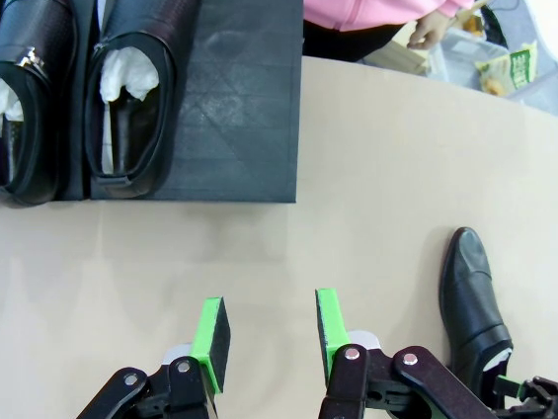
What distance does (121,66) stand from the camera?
25.8cm

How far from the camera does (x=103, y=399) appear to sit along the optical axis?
8.2 cm

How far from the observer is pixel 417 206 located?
0.47 meters

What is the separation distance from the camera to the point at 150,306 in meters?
0.39

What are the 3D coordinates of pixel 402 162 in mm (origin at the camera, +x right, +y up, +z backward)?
(168, 64, -468)

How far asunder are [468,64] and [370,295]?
5.612 feet

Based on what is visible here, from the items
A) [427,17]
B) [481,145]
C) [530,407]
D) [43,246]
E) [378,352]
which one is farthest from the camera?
[427,17]

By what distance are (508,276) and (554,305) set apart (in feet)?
0.52

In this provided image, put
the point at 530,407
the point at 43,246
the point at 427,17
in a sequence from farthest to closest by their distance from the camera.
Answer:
the point at 427,17
the point at 43,246
the point at 530,407

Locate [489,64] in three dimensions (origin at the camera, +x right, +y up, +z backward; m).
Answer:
(1.088, 0.747, -1.526)

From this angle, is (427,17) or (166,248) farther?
(427,17)

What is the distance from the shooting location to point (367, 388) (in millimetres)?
89

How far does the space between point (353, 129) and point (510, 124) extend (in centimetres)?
31.2

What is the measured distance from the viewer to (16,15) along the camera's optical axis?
241 millimetres

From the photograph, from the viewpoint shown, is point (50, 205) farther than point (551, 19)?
No

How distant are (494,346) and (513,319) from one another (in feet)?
0.54

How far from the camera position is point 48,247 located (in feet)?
1.22

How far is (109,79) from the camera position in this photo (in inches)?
10.17

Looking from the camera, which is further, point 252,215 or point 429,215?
point 429,215

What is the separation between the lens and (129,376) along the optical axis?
9.3cm

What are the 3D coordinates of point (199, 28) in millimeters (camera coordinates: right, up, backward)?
(-80, 186, -329)

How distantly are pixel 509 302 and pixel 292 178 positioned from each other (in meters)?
0.42

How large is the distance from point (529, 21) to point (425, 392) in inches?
110.67
